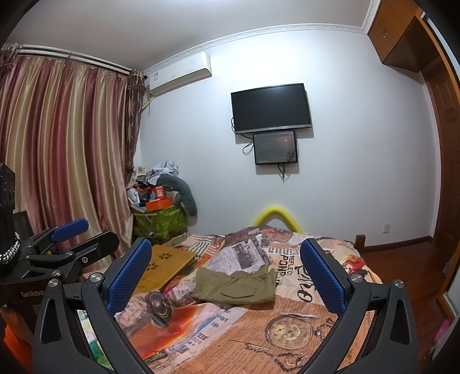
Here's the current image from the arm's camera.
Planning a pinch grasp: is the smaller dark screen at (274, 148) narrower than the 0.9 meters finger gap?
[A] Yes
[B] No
A
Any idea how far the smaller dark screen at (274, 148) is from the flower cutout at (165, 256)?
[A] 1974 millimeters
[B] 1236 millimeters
B
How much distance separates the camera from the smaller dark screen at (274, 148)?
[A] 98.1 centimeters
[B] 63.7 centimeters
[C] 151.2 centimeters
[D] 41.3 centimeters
C
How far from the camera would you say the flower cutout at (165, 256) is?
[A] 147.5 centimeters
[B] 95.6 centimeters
B
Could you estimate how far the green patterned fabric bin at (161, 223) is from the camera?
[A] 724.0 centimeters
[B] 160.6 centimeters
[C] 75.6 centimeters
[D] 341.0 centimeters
B
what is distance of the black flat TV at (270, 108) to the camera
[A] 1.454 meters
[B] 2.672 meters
A
